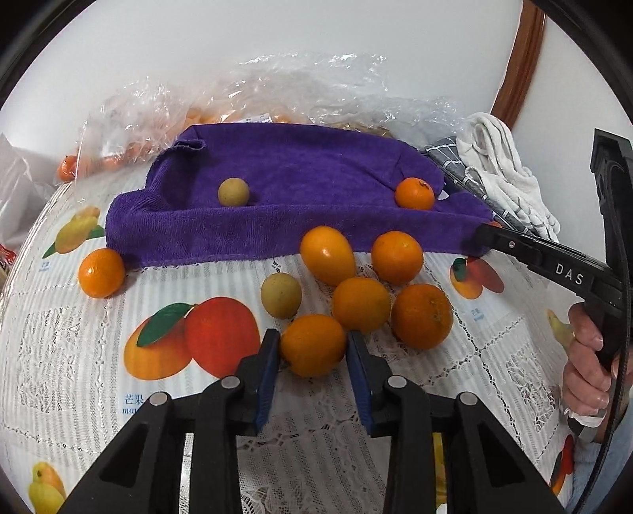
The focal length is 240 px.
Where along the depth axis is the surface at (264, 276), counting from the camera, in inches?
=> about 6.2 in
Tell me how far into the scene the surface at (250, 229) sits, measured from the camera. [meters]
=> about 0.148 m
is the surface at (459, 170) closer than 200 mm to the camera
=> no
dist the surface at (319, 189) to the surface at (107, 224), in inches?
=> about 7.7 in
